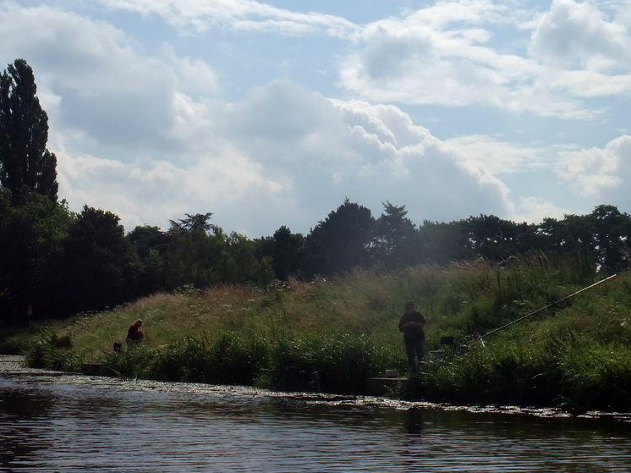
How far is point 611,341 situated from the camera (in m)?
19.0

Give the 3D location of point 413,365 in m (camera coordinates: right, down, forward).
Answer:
(2.11, 2.78, 20.61)

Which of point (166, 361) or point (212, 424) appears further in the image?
point (166, 361)

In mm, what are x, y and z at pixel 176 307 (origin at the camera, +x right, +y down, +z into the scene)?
(-5528, 2821, 37632)

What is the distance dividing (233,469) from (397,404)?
30.3 feet

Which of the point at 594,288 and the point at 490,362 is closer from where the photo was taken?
the point at 490,362

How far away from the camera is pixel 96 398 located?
19.6m

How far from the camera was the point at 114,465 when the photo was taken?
9.80 m

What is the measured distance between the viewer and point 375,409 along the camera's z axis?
684 inches

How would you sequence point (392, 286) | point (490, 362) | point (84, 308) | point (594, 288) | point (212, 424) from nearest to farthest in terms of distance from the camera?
point (212, 424)
point (490, 362)
point (594, 288)
point (392, 286)
point (84, 308)

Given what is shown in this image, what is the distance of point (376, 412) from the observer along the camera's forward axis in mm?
16582

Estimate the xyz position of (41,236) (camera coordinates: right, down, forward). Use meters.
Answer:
(-20.47, 0.00, 70.52)

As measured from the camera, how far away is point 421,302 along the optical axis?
2896 centimetres

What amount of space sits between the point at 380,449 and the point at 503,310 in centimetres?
1477

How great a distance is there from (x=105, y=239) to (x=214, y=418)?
56.5m

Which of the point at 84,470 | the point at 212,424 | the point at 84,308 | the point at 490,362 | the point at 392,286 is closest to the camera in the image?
the point at 84,470

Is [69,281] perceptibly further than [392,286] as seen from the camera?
Yes

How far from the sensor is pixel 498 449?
1103 cm

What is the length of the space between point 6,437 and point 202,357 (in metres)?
14.8

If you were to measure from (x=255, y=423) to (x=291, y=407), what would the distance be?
3.26 metres

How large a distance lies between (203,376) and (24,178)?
50698 millimetres

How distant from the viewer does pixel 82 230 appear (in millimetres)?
69447

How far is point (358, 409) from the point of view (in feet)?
55.9
